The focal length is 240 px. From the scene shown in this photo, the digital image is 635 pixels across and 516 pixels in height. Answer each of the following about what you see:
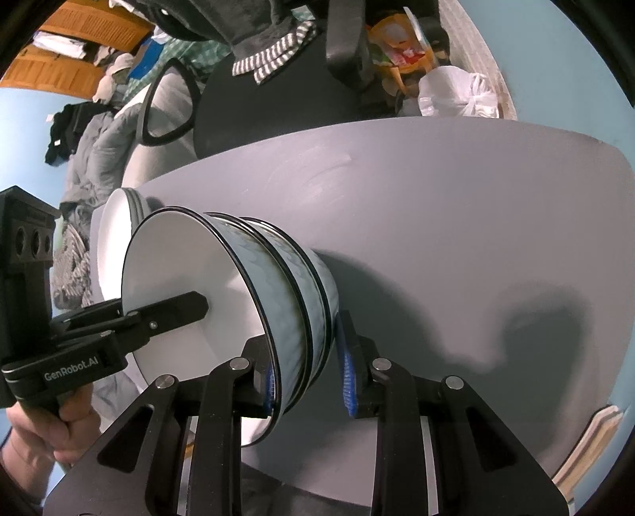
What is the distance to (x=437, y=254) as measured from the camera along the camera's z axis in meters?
0.133

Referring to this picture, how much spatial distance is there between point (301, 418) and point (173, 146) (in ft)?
3.407

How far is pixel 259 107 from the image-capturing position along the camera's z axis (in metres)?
0.447

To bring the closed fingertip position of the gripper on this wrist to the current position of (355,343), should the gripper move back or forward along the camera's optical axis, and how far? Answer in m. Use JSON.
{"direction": "back", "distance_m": 0.036}

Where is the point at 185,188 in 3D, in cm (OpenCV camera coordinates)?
(-13.4, -7.5, 23.5)

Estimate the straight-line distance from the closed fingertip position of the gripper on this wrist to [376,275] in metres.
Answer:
0.054

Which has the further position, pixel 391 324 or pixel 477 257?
pixel 391 324

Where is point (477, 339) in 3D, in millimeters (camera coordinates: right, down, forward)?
(107, 52, 121)

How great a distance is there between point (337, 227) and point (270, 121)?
38.6 centimetres

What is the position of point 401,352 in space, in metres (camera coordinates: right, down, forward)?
(0.062, 0.063, 0.145)

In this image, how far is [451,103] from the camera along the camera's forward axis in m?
0.366

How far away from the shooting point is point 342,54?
21.3 cm

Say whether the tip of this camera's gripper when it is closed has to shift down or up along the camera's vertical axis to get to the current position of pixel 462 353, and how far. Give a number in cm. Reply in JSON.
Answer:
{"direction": "down", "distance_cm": 2.5}

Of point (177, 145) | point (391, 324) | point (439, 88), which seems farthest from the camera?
point (177, 145)

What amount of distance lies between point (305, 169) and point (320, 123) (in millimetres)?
282

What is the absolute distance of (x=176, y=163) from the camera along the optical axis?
0.852m

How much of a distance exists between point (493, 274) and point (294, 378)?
127 mm

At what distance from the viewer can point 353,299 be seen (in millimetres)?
159

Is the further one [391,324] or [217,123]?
[217,123]

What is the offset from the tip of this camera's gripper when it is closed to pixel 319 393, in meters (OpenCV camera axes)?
(0.008, 0.072, 0.044)

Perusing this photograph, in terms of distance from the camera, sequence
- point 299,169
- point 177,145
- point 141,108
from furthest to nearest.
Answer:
point 177,145
point 141,108
point 299,169

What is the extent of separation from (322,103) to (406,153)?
1.087 ft

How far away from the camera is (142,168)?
743mm

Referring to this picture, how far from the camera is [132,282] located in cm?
12.2

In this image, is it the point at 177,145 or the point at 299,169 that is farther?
the point at 177,145

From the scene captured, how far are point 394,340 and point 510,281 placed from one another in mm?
86

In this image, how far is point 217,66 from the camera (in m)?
0.501
